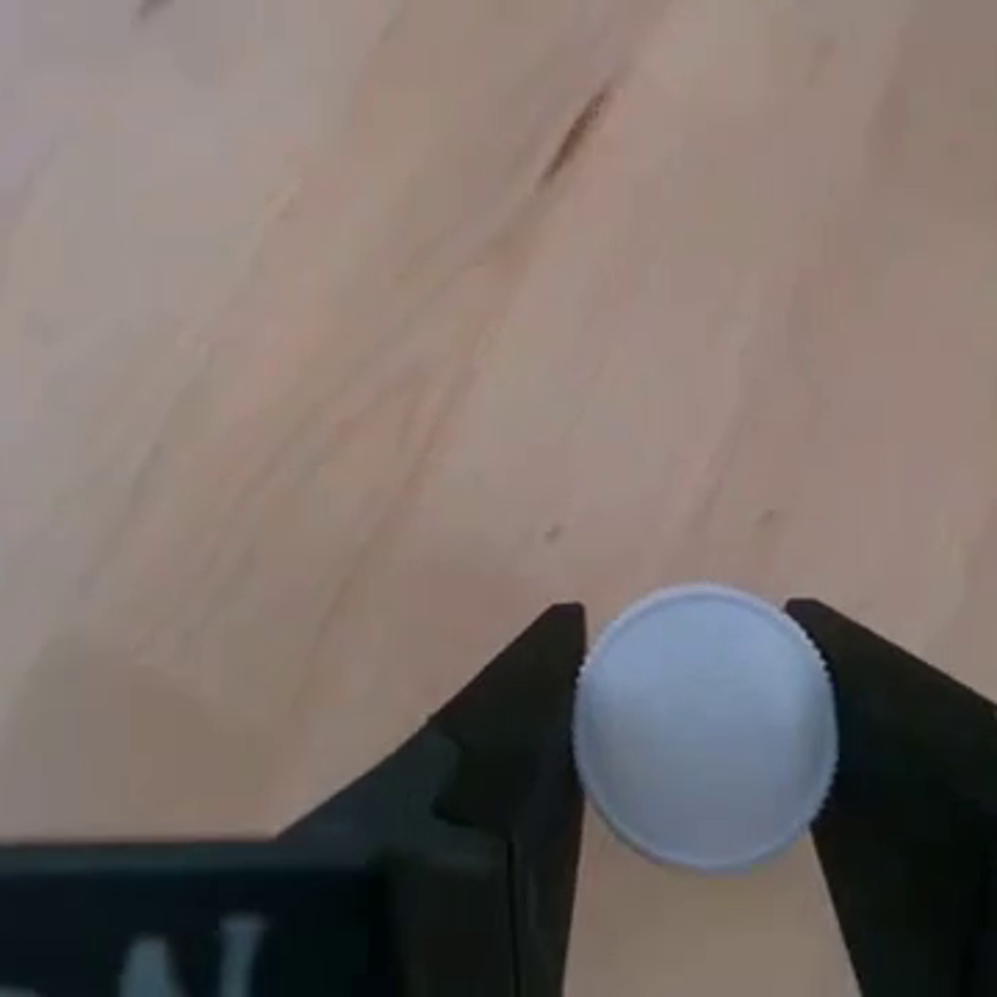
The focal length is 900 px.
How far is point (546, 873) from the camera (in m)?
0.071
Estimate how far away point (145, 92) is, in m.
0.177
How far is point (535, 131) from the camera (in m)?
0.176
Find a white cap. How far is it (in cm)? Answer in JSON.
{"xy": [707, 729], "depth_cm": 8.8}
